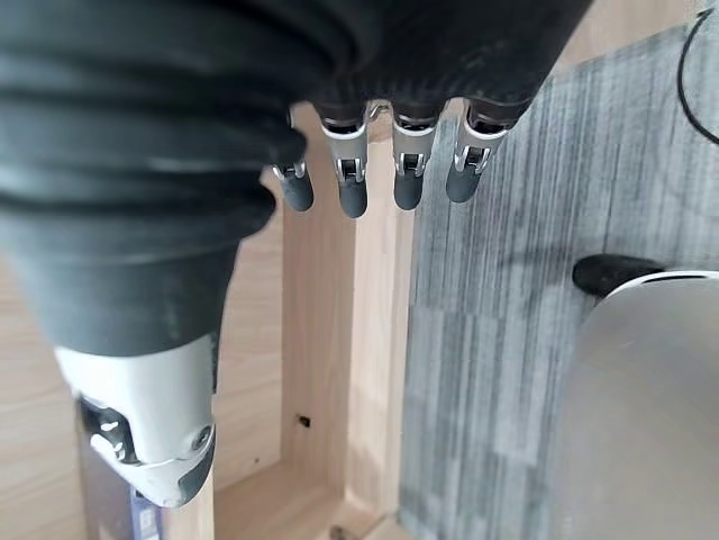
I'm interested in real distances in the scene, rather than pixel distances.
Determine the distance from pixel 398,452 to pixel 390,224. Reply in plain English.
Best guess: 49.6 cm.

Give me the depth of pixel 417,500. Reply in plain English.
Its depth is about 76.8 cm.

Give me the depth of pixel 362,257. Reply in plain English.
74.7 cm from the camera.

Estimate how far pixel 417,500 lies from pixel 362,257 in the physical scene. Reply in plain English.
Around 53.9 cm.

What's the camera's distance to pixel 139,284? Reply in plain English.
It's 5.2 cm away.

